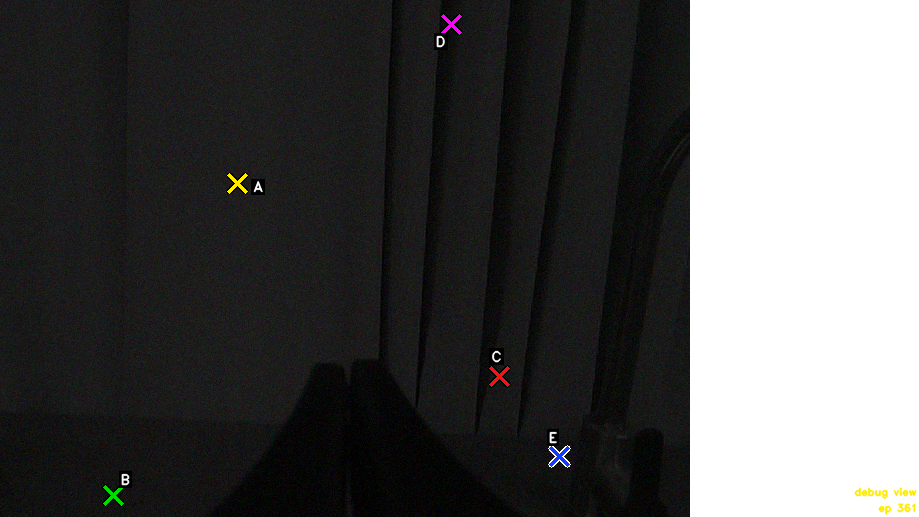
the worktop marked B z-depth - 20.7 inches
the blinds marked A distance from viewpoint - 24.1 inches
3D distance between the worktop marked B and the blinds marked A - 11.9 inches
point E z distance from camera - 23.9 inches
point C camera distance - 26.8 inches
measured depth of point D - 23.5 inches
